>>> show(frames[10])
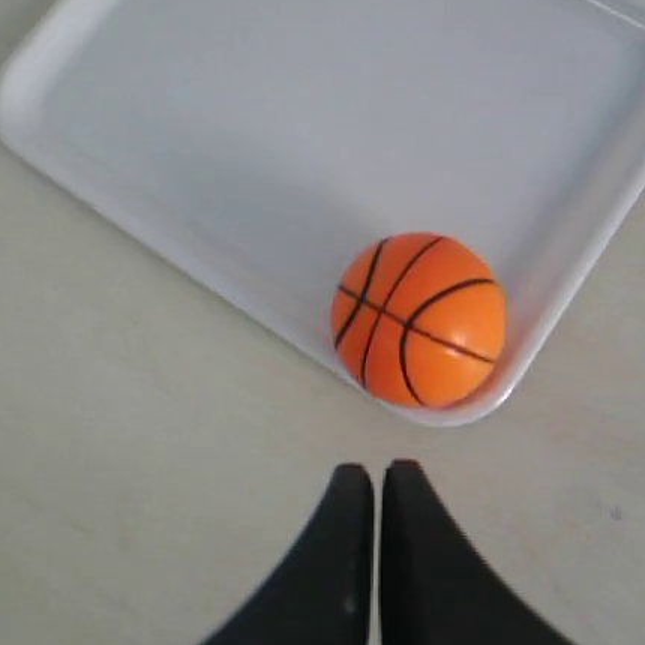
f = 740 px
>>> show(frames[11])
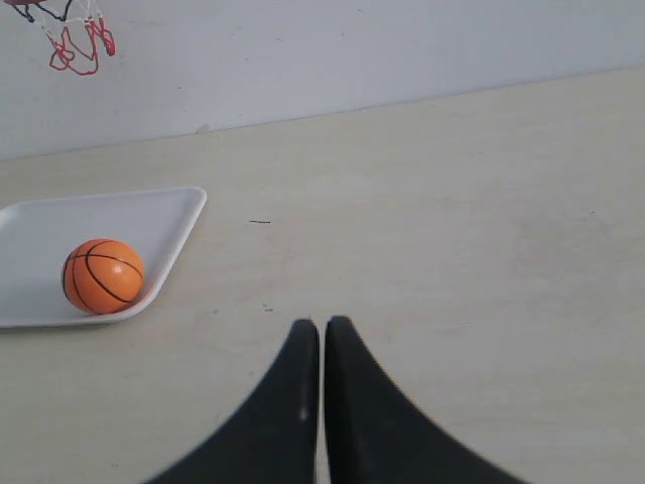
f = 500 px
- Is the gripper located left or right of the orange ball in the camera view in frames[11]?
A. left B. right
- B.
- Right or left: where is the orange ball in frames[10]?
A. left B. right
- B.
